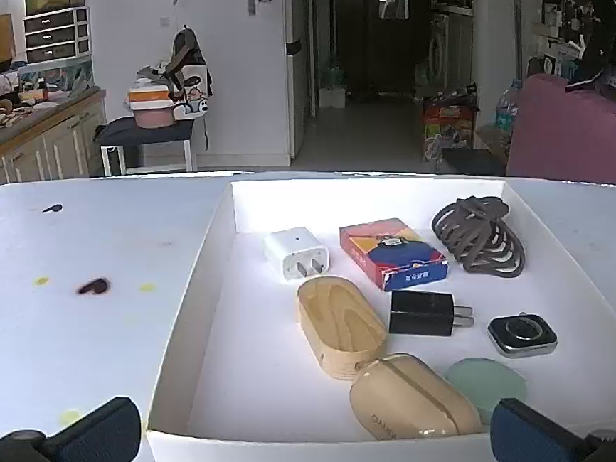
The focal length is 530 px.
Operator: Reading the photo right to left like a line of Arabic text, do you come to the black charger @ 417,313 before or after the photo's centre?
Robot: Before
Operator: If x were measured leftward from the right edge, which of the beige case @ 401,400 and the image centre would have the higher x, the object or the centre?
Robot: The centre
